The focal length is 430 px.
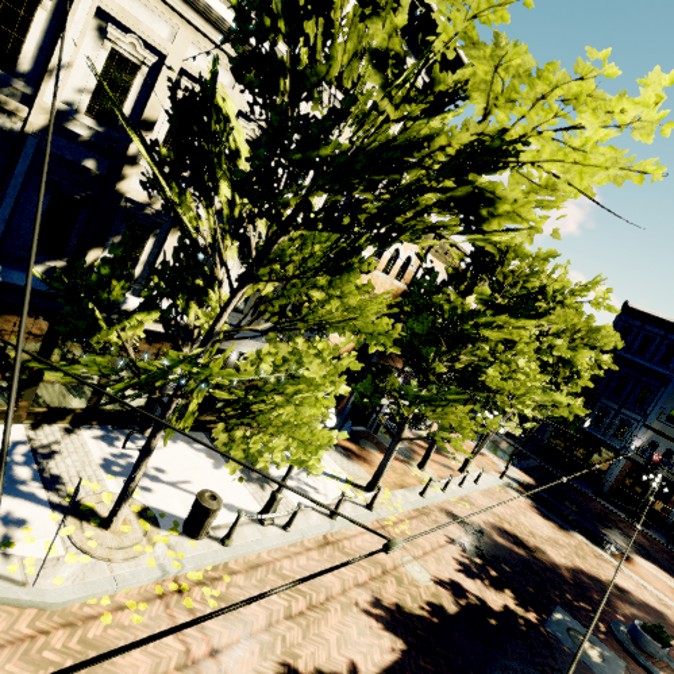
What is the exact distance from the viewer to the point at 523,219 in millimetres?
6004

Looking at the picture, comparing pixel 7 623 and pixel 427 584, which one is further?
pixel 427 584

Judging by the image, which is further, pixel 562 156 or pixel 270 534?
pixel 270 534

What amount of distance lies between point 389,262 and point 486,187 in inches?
452

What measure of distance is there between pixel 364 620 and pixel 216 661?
151 inches

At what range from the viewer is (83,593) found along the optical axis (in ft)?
23.8

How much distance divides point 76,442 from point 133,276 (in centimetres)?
560

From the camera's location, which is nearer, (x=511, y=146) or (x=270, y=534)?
(x=511, y=146)

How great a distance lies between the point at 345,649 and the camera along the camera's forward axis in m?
9.23

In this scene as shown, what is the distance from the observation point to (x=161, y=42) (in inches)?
323

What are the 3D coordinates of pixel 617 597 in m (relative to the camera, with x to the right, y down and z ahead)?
(11.13, 10.32, 18.54)

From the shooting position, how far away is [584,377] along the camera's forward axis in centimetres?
2013

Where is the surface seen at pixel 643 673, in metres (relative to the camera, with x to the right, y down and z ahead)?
(9.21, 10.10, 14.24)

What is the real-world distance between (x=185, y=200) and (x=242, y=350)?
669 cm

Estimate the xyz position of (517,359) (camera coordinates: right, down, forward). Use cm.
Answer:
(568, 68, 1405)

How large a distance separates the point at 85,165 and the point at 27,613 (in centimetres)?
795

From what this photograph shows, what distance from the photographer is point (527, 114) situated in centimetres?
479

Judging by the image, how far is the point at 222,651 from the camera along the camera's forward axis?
7.80 metres

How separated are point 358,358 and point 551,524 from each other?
1360 cm

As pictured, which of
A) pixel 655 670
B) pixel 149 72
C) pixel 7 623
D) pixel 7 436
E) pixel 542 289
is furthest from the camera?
pixel 655 670

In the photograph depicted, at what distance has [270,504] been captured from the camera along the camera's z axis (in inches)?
441

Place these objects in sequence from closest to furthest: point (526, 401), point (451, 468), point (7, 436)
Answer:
point (7, 436) < point (526, 401) < point (451, 468)

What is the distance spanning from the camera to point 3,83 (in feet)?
23.1
